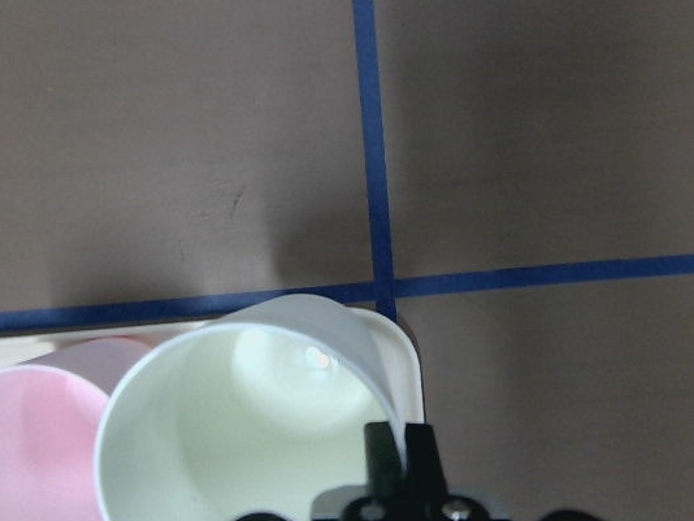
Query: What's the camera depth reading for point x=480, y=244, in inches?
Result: 12 inches
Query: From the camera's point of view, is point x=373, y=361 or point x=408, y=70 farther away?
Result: point x=408, y=70
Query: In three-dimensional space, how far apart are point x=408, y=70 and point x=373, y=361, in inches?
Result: 6 inches
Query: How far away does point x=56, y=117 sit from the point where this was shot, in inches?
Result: 12 inches
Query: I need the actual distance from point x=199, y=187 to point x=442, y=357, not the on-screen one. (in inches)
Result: 6 inches
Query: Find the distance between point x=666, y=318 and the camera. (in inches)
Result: 12 inches
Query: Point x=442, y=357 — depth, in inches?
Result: 12 inches
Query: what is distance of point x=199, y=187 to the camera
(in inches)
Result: 12 inches
